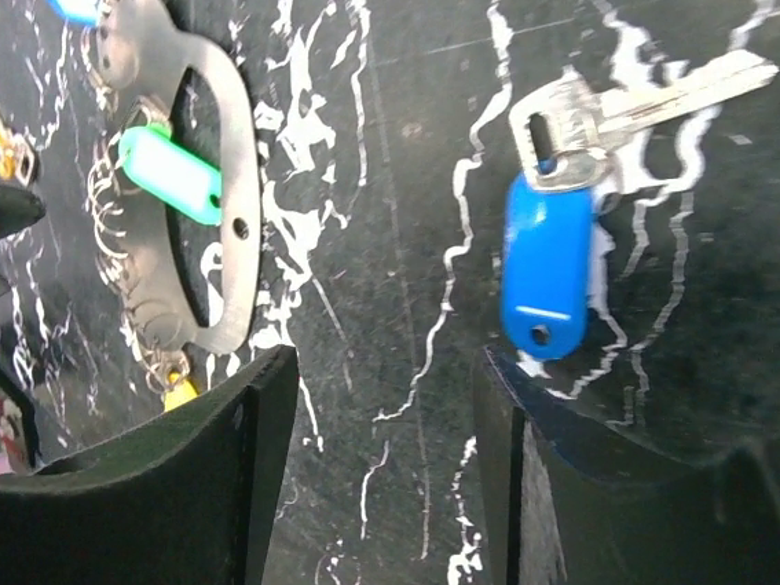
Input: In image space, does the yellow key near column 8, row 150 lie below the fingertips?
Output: no
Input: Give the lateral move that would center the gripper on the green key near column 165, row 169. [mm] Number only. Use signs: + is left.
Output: 82
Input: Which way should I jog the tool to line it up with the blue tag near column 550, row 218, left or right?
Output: right
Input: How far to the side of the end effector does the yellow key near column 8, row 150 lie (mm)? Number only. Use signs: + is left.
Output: 200
